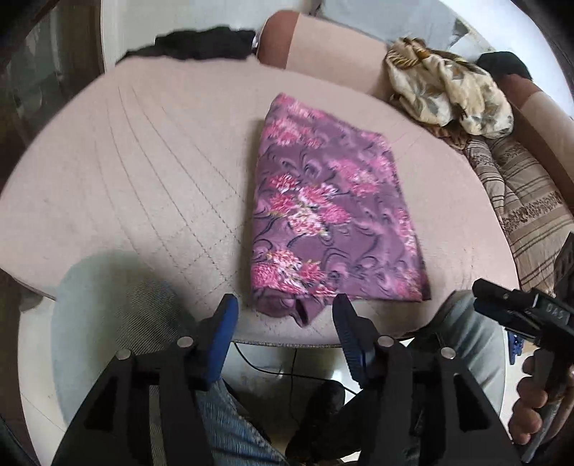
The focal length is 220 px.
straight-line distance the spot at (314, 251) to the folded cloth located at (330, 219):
4 centimeters
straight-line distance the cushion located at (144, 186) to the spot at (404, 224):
34 centimeters
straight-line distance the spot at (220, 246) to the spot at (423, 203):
35 centimeters
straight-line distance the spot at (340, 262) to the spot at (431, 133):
67 centimeters
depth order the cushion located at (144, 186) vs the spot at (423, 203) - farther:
The spot at (423, 203)
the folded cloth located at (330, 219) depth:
21 centimeters
